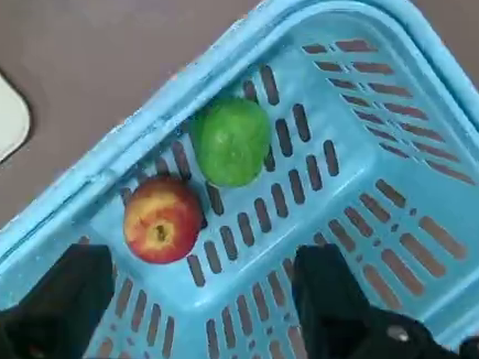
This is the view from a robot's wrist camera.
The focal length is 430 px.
For a two-finger grasp, how wide is the red apple @ (163, 219)?
6.5cm

What's the length of the vector from the red apple @ (163, 219) to the light blue basket @ (433, 66)?
23.4cm

What distance is the green apple @ (232, 140) from the camera at?
33.2cm

